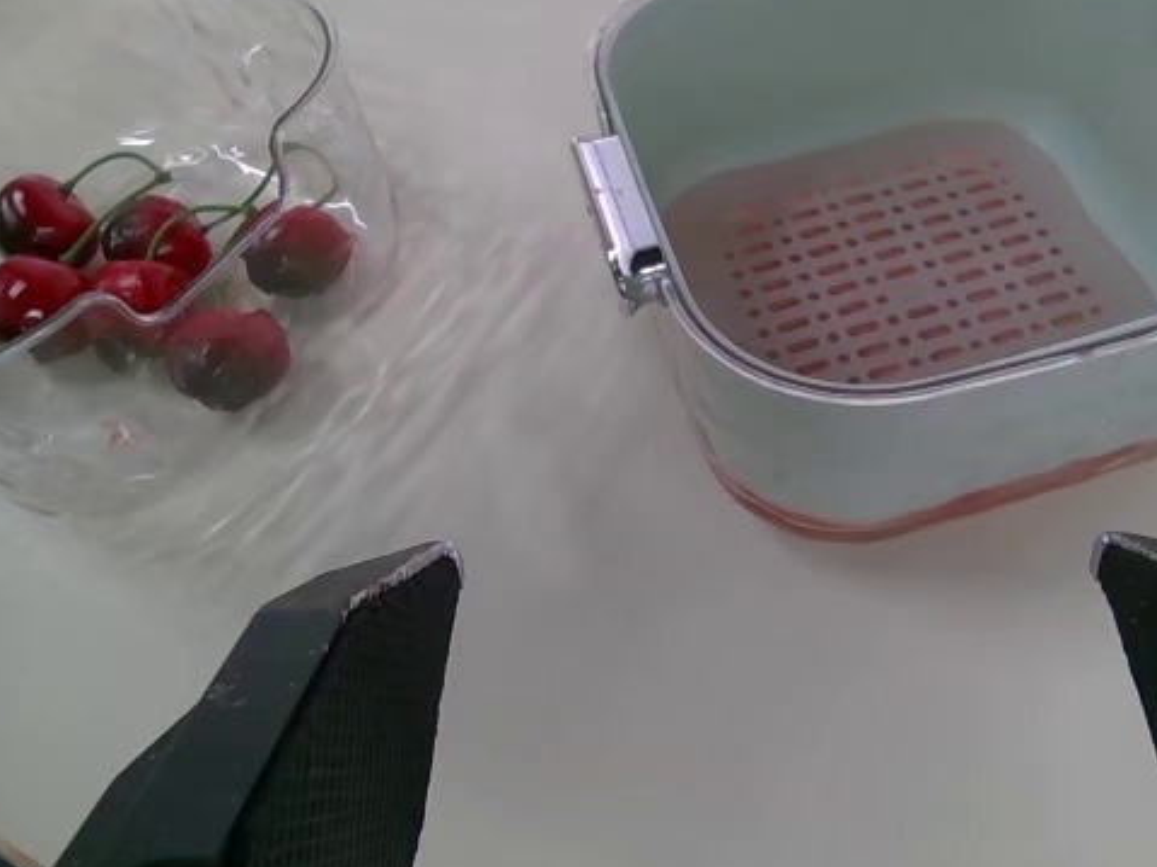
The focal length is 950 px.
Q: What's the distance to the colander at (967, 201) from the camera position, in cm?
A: 27.9
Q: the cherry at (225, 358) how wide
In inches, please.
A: 1.3
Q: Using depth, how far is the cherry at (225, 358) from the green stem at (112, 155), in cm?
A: 13.0
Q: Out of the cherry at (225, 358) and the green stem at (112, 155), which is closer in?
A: cherry
